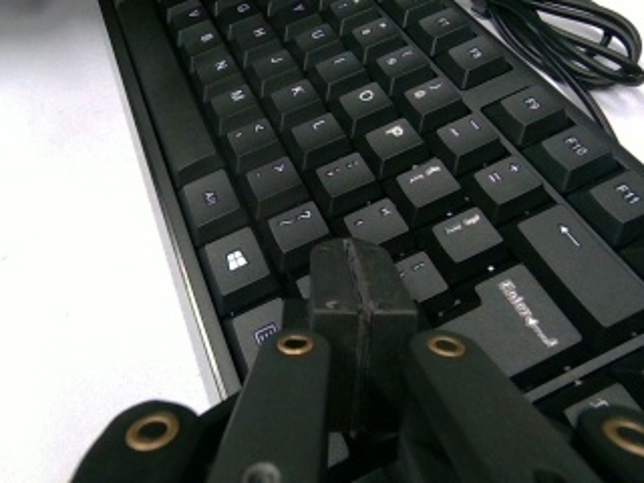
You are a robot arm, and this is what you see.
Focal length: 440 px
Question: Is it the spot at (147, 75) or the spot at (184, 323) that's closer to the camera?
Answer: The spot at (184, 323).

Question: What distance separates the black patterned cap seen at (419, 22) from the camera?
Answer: I can't answer that: there isn't a black patterned cap in the photo.

Question: The spot at (488, 316) is how far from the camera?
Answer: 103 millimeters.

Question: Any keys in view?
Answer: Yes.

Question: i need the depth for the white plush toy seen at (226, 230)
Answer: I don't see any white plush toy in this image.

